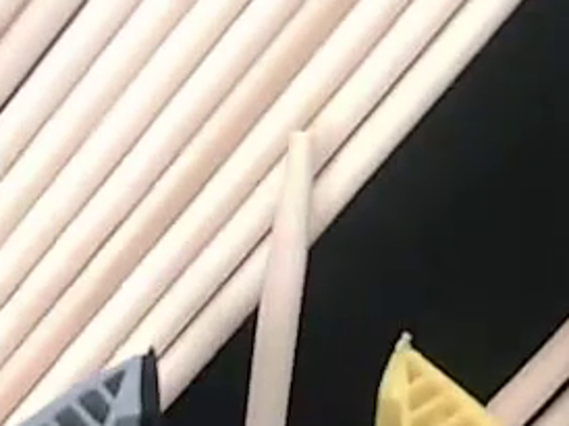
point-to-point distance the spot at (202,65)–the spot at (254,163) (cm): 1.5
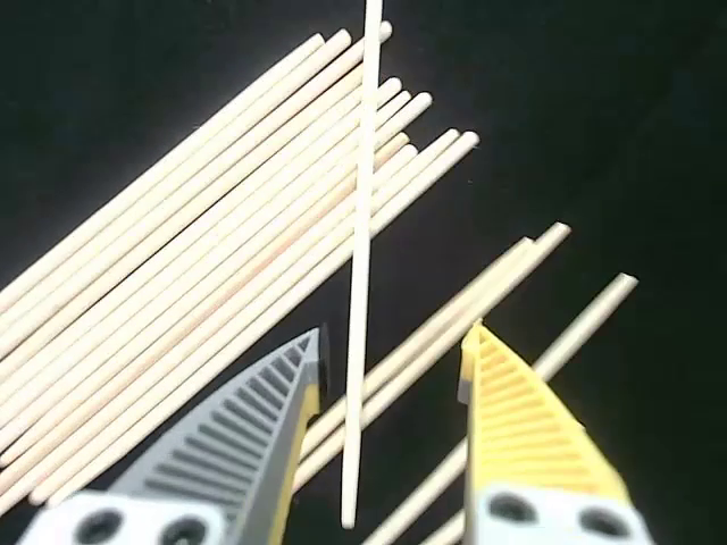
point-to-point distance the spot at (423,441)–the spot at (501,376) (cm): 8.4
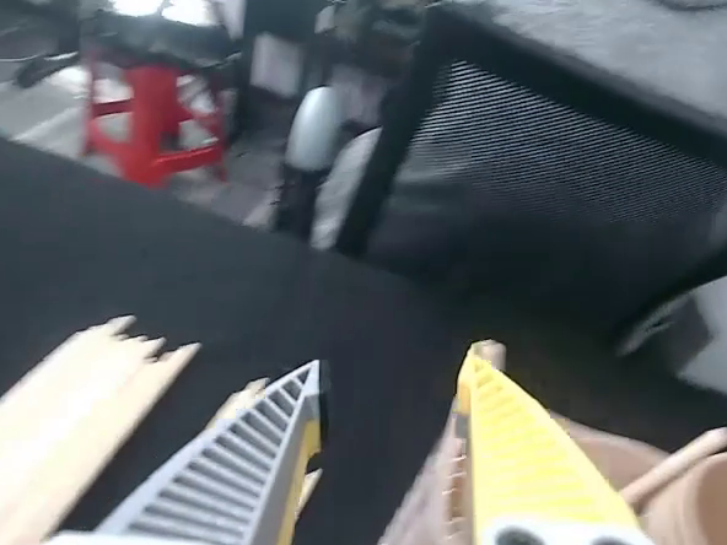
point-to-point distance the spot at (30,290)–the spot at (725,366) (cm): 120.8
